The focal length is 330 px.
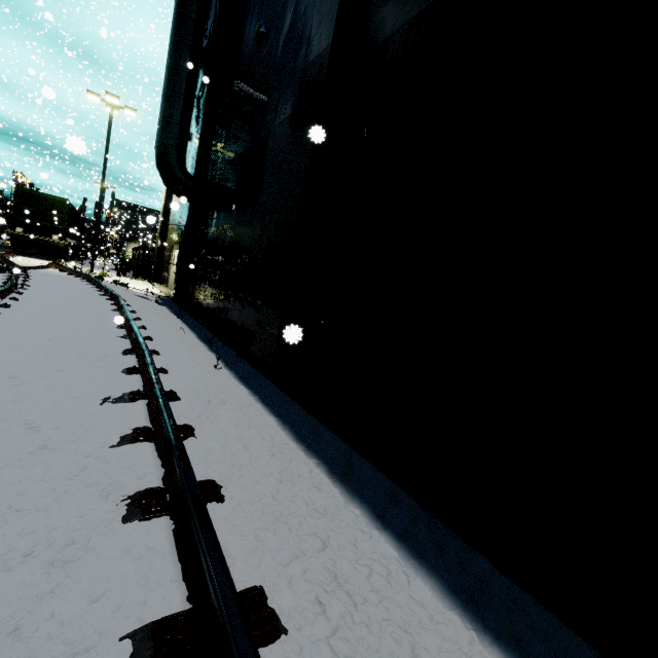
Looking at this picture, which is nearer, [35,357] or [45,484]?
[45,484]

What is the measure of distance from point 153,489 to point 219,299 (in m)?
8.44

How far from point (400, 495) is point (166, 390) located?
2.63 meters

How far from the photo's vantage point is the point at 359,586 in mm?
1653

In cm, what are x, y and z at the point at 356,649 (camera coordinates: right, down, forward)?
(11, 131, 135)

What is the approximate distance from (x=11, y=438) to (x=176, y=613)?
1.88 m

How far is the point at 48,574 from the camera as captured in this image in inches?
54.4

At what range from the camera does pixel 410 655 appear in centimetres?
138

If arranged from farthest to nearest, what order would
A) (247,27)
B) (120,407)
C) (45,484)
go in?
(247,27) → (120,407) → (45,484)

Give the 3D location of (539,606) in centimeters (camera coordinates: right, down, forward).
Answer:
(120, 158, 188)

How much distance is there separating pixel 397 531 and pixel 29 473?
7.69 ft

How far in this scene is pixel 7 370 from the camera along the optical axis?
3.37 metres

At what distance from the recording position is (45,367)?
143 inches

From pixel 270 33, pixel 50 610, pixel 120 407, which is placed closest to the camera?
pixel 50 610

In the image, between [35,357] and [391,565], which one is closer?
[391,565]

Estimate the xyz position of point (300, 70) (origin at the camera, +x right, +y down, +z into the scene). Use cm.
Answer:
(-58, -528, 672)

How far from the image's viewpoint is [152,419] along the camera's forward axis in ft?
9.32

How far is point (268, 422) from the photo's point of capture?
354cm

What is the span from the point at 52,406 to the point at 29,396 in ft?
1.10

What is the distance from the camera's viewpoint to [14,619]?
47.9 inches

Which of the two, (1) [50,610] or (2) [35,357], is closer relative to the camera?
(1) [50,610]

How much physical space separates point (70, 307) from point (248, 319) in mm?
3729

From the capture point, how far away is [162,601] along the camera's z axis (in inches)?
53.3
